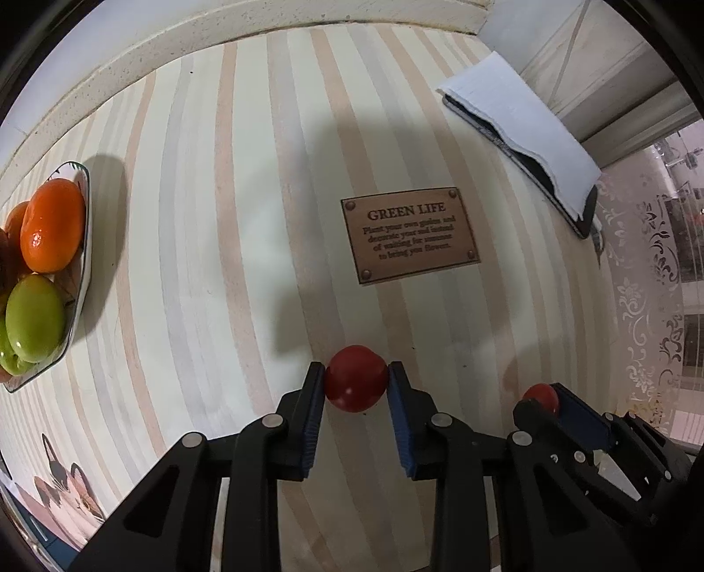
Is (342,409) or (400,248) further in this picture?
(400,248)

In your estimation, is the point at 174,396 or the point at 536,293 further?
the point at 536,293

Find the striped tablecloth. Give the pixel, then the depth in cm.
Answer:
(220, 264), 12.7 cm

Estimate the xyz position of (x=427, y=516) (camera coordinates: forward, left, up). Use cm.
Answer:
(12.9, -4.8, -14.2)

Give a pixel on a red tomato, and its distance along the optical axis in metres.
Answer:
(355, 379), 0.108 metres

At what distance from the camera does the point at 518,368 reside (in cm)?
13.8

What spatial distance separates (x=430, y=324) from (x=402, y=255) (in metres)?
0.038

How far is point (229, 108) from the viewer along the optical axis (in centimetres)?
13.1

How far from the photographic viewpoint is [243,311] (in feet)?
0.417

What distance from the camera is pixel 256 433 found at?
0.226ft

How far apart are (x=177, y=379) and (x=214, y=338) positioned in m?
0.035

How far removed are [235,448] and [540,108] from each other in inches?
10.42

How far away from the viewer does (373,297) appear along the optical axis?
133 mm

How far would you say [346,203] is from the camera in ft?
0.439

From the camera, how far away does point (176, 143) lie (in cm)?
12.8

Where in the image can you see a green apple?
(35, 317)

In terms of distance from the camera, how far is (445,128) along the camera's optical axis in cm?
14.2

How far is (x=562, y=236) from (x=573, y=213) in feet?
0.064

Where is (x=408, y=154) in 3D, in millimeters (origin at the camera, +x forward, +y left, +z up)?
(139, -32, 83)

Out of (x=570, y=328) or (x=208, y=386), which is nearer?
(x=208, y=386)
